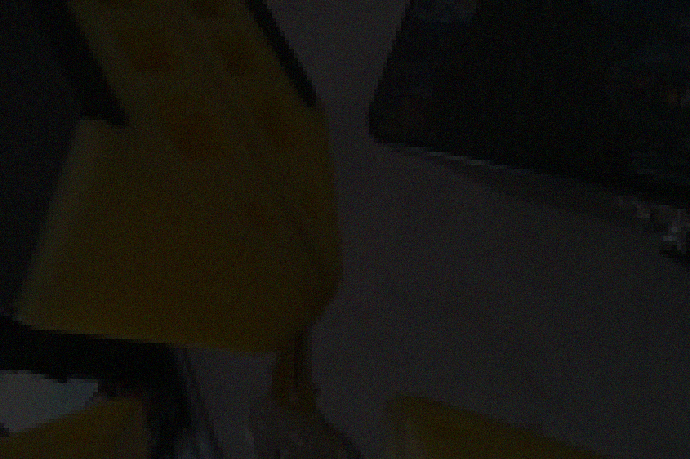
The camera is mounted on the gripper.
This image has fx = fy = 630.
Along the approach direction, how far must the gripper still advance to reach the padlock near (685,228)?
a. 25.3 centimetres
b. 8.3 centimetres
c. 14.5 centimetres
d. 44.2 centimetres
b.
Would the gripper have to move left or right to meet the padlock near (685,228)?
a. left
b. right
b.
